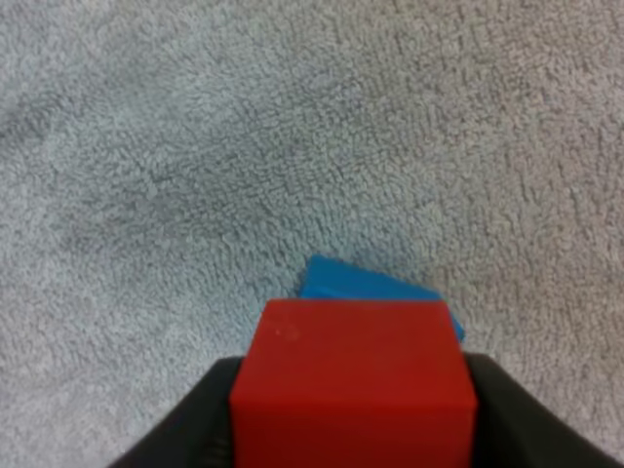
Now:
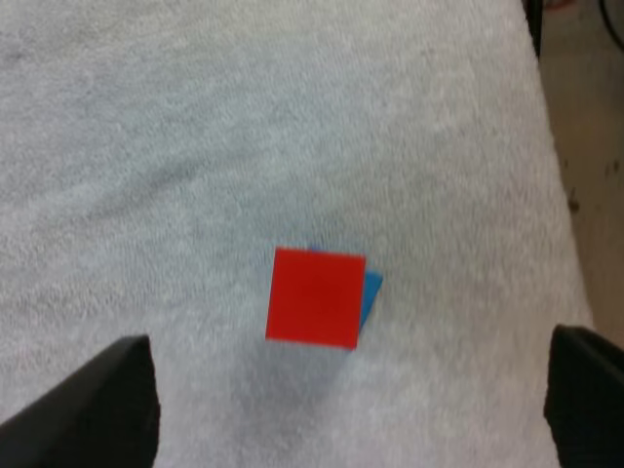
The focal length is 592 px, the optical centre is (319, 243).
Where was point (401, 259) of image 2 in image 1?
[469, 243]
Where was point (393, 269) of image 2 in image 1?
[456, 263]
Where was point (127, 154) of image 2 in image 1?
out of view
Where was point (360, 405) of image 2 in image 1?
out of view
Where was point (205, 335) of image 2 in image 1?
[131, 423]
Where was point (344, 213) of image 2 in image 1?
[356, 168]
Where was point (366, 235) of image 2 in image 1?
[400, 206]
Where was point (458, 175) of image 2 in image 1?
[571, 64]
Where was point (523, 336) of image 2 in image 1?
out of view
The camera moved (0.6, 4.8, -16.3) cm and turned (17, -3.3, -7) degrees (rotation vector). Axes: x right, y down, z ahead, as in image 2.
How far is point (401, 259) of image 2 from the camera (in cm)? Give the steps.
Match in image 1: (469, 243)
Lens distortion: small
With the camera's turn undone = (469, 243) rotated by (-17, 3.3, 7) degrees = (502, 447)
Parallax in y = 447 − 259 = 188 px
Pixels from centre = 447 − 243 = 204 px
Depth = (focal length × move down − pixels from centre × move ahead) ÷ parallax = (592 × 4.8 − 204 × (-16.3)) ÷ 188 = (2841.6 − (-3325.2)) ÷ 188 = 6166.8 ÷ 188 = 32.8 cm
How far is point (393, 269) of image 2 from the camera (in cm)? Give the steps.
Match in image 1: (456, 263)
Lens distortion: small
With the camera's turn undone = (456, 263) rotated by (-17, 3.3, 7) degrees = (487, 468)
Parallax in y = 468 − 269 = 199 px
Pixels from centre = 468 − 243 = 225 px
Depth = (focal length × move down − pixels from centre × move ahead) ÷ parallax = (592 × 4.8 − 225 × (-16.3)) ÷ 199 = (2841.6 − (-3667.5)) ÷ 199 = 6509.1 ÷ 199 = 32.7 cm
